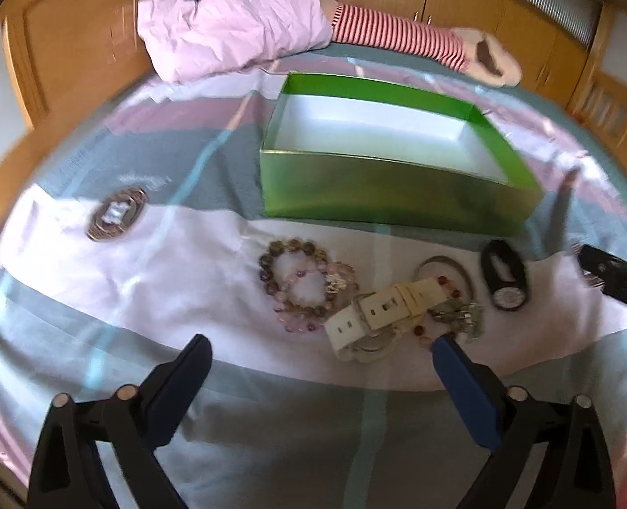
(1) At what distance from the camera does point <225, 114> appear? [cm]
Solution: About 36.3 centimetres
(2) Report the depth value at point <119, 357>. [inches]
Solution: About 6.2 inches
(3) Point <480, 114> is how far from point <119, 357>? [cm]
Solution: About 49.3 centimetres
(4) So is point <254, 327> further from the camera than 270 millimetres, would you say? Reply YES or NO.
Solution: NO
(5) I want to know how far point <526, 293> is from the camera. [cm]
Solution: About 18.3 centimetres
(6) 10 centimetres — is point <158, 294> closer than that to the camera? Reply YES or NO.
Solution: NO
